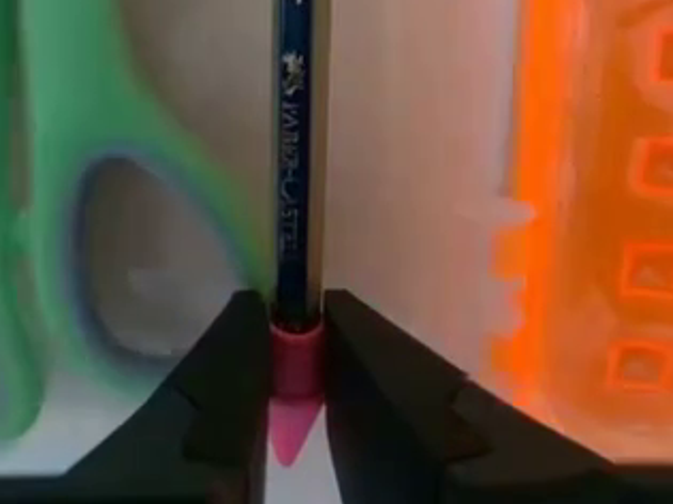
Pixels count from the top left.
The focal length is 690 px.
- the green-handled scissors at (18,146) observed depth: 0.11 meters
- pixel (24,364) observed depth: 0.12 meters
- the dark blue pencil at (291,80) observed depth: 0.09 meters
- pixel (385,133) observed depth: 0.11 meters
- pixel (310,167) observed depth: 0.09 meters
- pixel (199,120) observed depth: 0.11 meters
